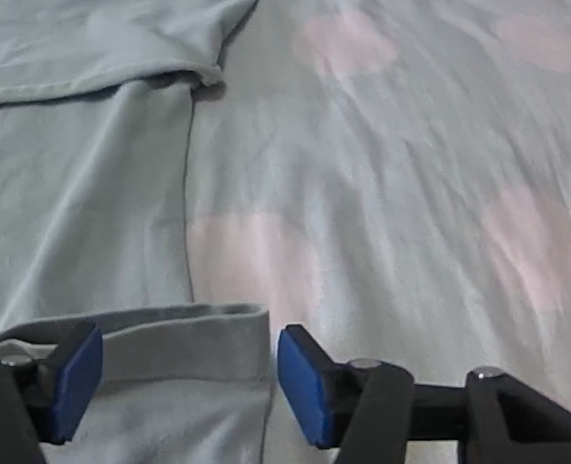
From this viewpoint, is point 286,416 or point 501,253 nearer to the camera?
point 286,416

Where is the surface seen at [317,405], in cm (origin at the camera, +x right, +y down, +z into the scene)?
(0.6, 3.0, 9.4)

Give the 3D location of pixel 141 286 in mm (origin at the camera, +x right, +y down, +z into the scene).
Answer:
(-58, 23, 225)

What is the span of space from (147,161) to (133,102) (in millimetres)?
42

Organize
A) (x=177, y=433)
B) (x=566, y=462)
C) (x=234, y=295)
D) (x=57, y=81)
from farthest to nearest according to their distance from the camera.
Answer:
1. (x=57, y=81)
2. (x=234, y=295)
3. (x=177, y=433)
4. (x=566, y=462)

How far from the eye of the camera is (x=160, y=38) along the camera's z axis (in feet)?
1.056

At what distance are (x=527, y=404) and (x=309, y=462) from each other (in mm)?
120

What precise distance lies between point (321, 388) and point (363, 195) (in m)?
0.181

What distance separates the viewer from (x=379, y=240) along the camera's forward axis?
0.252 metres

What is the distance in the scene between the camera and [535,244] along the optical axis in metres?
0.253

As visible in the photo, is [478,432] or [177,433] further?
[177,433]

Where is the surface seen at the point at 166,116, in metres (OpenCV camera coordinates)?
(-0.062, -0.061, 0.289)

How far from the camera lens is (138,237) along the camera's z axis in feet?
0.790

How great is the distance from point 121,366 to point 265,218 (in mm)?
105

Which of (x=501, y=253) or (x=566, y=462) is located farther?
(x=501, y=253)

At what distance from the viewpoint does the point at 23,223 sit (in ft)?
0.815

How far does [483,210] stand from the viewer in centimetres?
26.5

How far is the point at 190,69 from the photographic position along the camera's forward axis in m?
0.303

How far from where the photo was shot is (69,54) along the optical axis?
0.329 metres

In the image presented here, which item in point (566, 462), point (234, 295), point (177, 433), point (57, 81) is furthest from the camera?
point (57, 81)

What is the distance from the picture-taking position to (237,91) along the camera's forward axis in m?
0.313

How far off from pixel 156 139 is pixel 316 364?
0.663 feet

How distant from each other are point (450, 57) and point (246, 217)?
0.184 m
